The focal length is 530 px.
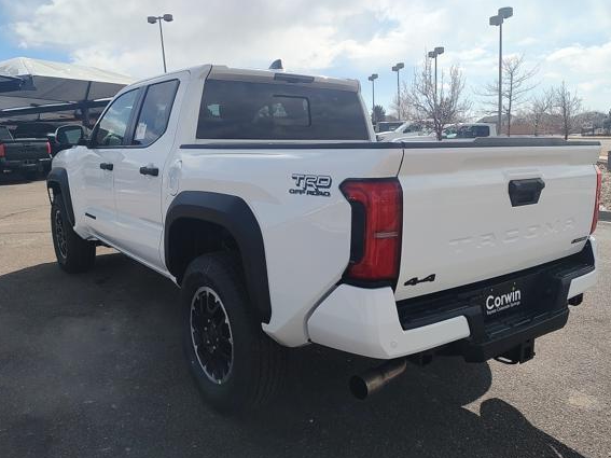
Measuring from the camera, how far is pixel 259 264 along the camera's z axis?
2393 millimetres

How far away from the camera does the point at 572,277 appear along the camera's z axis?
2.74 metres

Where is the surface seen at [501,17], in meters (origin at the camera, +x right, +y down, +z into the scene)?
(7.81, -8.41, 20.86)

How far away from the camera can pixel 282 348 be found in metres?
2.61

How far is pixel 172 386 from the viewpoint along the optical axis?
10.7 feet

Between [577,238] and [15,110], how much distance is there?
2523 centimetres

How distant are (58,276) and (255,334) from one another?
4.06 meters

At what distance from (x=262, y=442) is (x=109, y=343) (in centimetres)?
179

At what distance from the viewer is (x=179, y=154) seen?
10.7 ft

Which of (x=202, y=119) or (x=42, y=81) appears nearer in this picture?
(x=202, y=119)

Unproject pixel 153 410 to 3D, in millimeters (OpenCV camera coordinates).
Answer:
(-858, 1023, 2974)

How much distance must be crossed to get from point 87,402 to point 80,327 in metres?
1.32

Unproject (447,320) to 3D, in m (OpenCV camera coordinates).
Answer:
(0.59, 0.38, 2.17)

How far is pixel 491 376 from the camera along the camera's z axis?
10.9ft

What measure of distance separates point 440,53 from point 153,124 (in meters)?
27.3

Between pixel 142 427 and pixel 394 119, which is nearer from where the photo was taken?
pixel 142 427

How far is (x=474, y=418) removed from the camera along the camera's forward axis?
2.85 m

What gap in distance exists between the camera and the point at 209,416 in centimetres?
291

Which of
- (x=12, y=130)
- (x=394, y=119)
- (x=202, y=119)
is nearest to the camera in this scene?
(x=202, y=119)

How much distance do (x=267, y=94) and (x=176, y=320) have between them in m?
1.98

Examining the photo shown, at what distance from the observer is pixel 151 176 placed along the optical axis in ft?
11.7

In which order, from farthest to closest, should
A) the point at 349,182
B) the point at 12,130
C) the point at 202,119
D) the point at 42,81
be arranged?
the point at 42,81 → the point at 12,130 → the point at 202,119 → the point at 349,182
